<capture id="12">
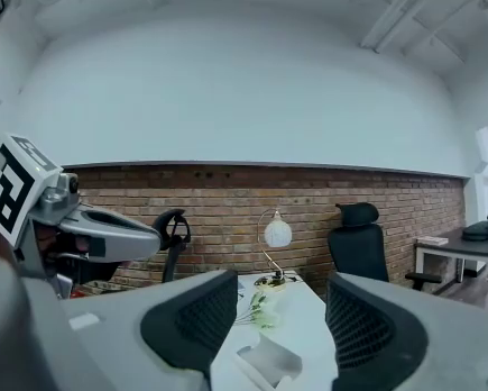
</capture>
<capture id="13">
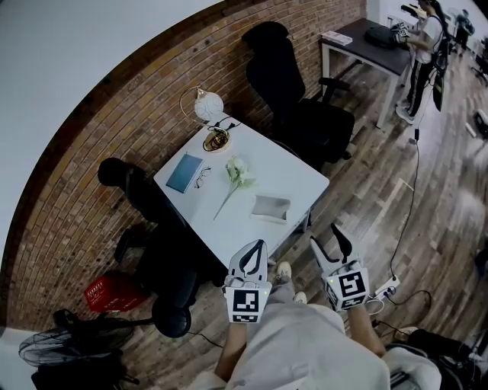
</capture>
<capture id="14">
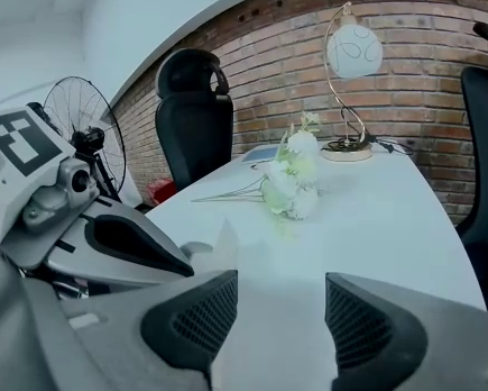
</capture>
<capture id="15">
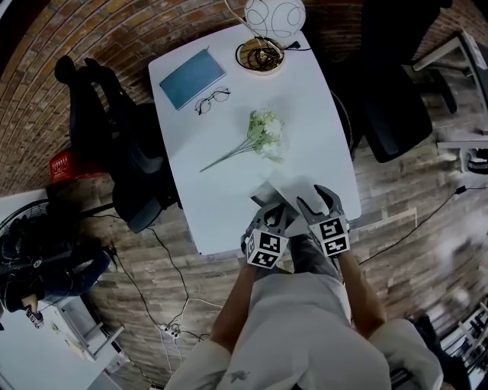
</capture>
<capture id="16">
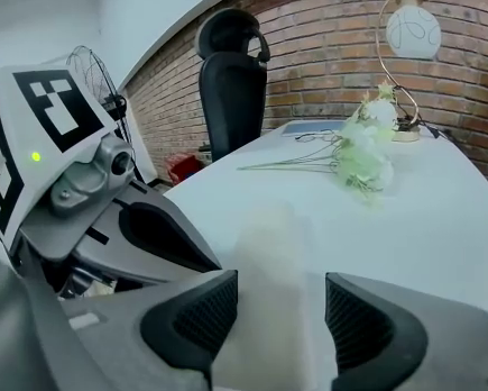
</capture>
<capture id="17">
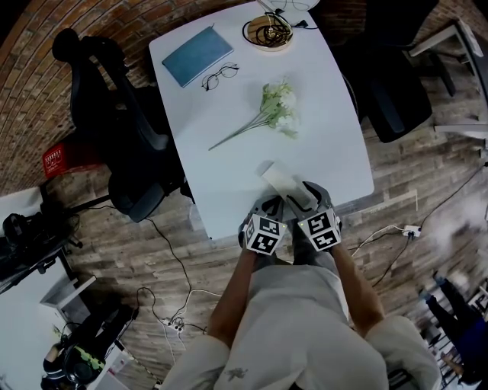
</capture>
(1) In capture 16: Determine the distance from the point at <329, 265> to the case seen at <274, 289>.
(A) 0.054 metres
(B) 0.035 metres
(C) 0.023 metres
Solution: (A) 0.054 metres
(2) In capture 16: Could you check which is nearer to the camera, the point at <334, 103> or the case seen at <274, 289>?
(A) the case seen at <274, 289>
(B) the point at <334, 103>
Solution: (A) the case seen at <274, 289>
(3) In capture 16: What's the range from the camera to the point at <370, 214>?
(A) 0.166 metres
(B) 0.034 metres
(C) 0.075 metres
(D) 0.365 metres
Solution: (A) 0.166 metres
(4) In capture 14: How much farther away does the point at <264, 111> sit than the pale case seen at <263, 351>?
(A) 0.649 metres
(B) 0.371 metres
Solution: (A) 0.649 metres
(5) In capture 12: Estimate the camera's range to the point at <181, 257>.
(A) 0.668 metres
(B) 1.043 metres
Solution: (B) 1.043 metres
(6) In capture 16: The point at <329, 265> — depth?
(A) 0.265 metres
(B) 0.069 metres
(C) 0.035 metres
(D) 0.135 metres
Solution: (D) 0.135 metres
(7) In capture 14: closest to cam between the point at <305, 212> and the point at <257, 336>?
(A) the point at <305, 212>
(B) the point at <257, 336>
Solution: (B) the point at <257, 336>
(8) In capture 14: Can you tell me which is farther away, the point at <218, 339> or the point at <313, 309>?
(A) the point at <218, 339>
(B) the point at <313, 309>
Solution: (B) the point at <313, 309>
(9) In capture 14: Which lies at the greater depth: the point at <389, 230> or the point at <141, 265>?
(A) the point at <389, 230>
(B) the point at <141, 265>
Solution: (A) the point at <389, 230>
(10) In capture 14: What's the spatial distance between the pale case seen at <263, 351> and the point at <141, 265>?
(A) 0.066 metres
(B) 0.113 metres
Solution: (B) 0.113 metres
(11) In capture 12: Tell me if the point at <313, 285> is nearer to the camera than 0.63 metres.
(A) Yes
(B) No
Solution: (B) No
